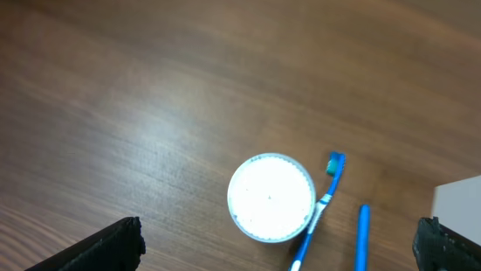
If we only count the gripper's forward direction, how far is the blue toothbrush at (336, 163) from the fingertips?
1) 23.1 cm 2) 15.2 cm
1

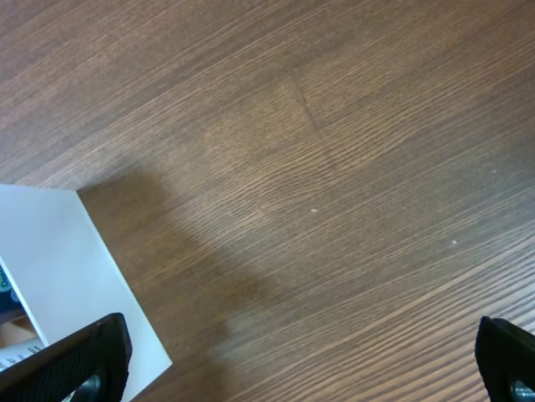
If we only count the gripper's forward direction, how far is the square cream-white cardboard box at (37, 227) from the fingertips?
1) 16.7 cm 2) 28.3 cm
1

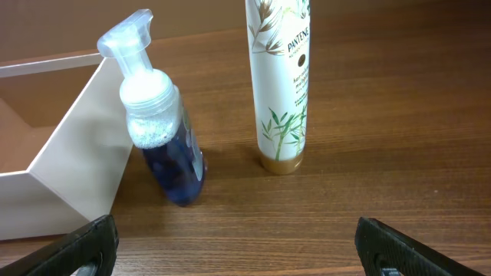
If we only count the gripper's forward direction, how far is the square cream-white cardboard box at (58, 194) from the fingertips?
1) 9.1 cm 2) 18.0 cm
1

